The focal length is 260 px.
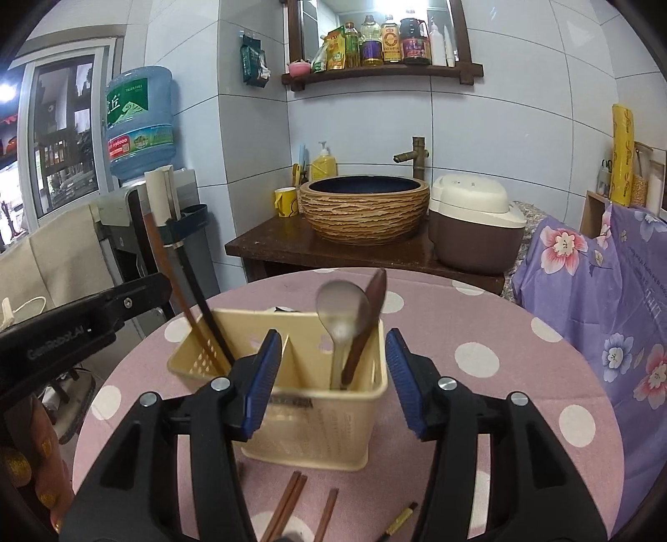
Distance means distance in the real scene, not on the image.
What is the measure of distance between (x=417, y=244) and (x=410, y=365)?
61.4cm

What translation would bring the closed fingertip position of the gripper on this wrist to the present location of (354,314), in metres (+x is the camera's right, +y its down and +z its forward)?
(0.013, -0.007, 0.040)

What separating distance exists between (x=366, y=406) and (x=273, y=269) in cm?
70.8

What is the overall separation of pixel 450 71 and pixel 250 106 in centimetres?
70.4

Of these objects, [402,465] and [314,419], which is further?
[402,465]

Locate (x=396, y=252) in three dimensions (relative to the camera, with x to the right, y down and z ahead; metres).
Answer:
(0.158, -0.043, 0.631)

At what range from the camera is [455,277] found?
0.523 m

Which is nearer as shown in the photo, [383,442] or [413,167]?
[383,442]

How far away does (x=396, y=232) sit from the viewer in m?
0.645

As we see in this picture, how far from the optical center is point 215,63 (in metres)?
0.540

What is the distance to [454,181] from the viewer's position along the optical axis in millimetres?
495

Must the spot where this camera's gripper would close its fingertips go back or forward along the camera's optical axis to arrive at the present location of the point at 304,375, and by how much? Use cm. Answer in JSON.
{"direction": "forward", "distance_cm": 8.2}

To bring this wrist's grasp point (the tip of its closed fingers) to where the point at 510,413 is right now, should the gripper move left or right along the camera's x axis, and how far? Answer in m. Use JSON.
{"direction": "right", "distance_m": 0.056}

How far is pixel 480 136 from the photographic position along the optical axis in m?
0.726

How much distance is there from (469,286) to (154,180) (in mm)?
823

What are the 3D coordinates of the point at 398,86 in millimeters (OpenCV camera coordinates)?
(240, -676, 748)

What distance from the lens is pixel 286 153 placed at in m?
1.000

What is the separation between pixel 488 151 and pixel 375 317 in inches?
35.96

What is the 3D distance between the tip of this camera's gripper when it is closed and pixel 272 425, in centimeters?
8.8

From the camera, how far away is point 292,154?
3.382 feet

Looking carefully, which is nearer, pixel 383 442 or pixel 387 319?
pixel 383 442

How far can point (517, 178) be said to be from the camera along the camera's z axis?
0.735 meters

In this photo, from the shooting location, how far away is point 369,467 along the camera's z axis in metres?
0.198

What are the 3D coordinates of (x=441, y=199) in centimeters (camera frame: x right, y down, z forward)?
(22.3, -14.5, 48.2)

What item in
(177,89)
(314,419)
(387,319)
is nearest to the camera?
(314,419)

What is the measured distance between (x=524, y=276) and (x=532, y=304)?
0.220 feet

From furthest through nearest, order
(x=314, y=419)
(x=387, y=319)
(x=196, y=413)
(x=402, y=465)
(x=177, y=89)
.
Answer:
(x=177, y=89), (x=387, y=319), (x=402, y=465), (x=314, y=419), (x=196, y=413)
